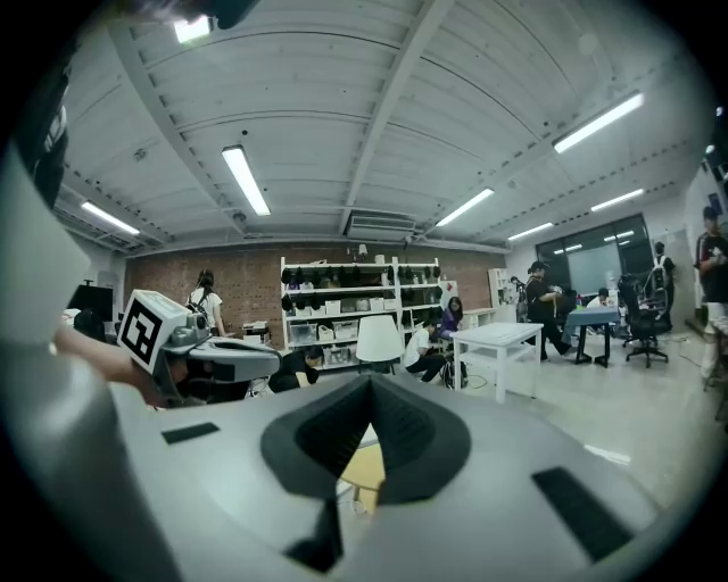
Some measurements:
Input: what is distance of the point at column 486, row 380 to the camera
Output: 6.3 feet.
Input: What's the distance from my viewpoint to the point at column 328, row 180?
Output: 7.2 feet.
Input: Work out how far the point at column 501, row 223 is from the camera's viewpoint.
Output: 12.4 feet.
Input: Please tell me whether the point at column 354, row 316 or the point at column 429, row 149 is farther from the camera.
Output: The point at column 354, row 316.
